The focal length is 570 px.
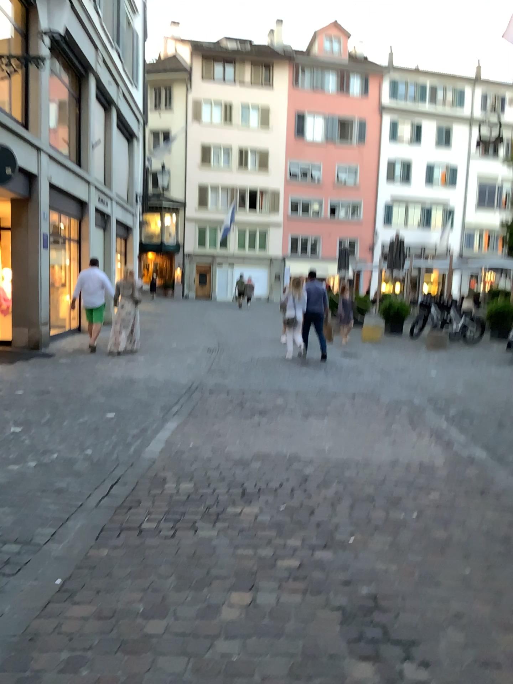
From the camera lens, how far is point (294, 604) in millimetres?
2451

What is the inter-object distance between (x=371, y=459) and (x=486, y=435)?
109 centimetres

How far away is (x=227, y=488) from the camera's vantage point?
3.83m

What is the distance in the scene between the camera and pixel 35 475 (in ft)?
13.2

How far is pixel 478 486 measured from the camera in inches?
150

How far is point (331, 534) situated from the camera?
3111mm

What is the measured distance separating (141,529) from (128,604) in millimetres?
768

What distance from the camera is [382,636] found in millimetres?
2219

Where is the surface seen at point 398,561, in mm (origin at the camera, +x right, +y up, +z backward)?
(709, -1125, -2836)

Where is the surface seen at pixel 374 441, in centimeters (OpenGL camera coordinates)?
(99, -89, -478)

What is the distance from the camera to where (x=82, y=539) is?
10.1 feet

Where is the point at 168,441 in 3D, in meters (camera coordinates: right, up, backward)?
(-0.76, -0.93, -4.99)

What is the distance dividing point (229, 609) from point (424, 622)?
0.80 metres

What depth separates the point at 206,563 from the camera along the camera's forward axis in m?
2.80

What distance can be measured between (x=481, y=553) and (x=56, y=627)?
214 cm

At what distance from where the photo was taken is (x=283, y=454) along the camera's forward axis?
4.54 metres
